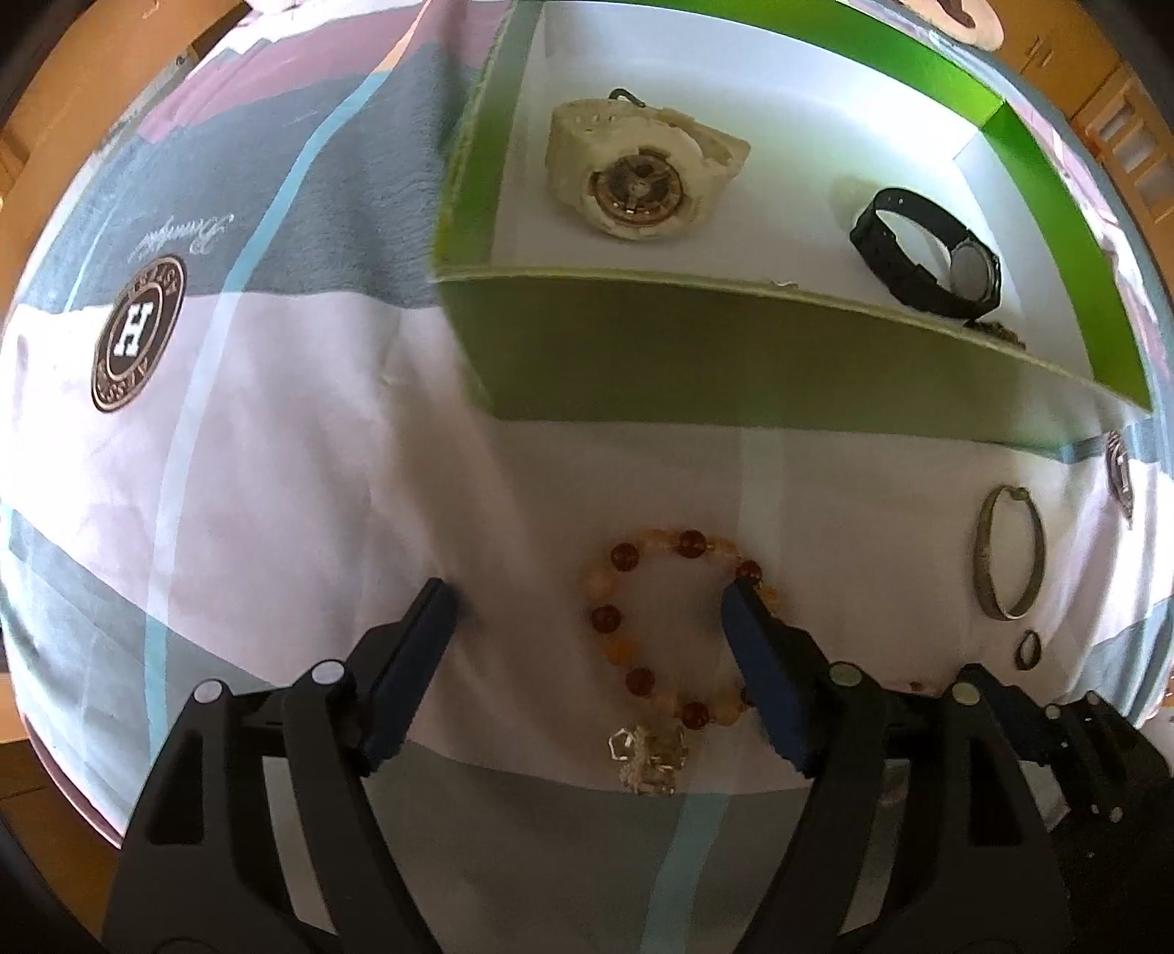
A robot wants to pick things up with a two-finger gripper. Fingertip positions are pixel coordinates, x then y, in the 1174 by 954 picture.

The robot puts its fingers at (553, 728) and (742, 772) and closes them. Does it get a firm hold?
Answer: Yes

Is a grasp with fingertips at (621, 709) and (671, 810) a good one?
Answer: No

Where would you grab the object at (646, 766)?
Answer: [[583, 789], [712, 734]]

